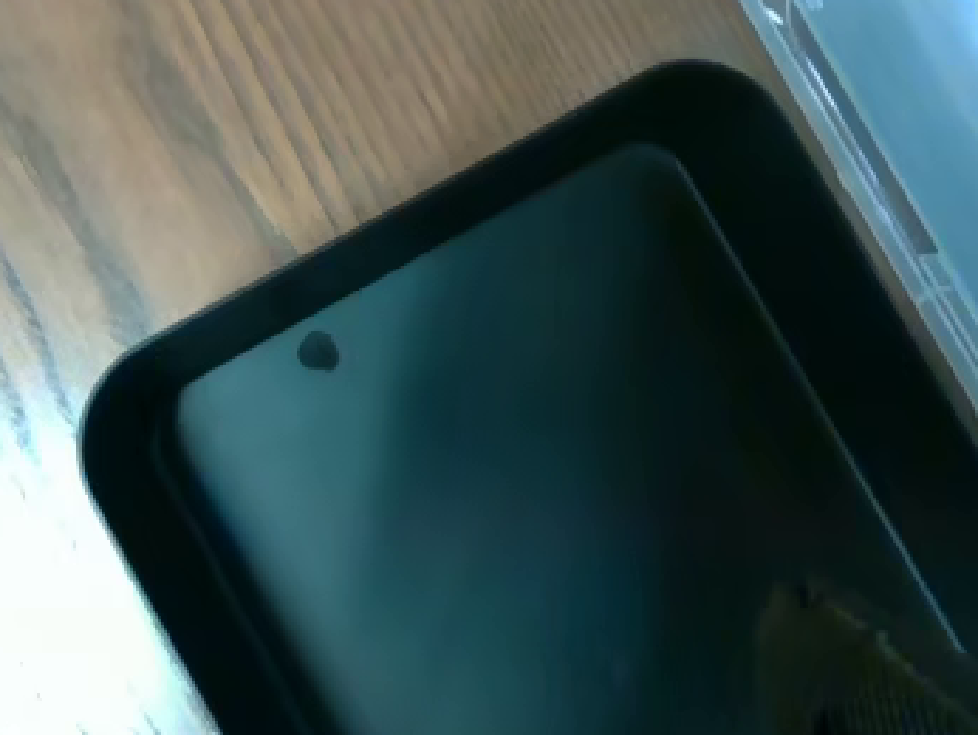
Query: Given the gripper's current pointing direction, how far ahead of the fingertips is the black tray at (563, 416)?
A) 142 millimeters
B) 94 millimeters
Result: A
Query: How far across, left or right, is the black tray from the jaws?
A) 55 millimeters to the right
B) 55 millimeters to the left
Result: A
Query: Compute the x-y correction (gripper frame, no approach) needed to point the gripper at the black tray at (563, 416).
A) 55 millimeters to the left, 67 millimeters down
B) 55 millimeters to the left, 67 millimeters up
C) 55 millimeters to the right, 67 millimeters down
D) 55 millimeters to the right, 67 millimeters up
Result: C
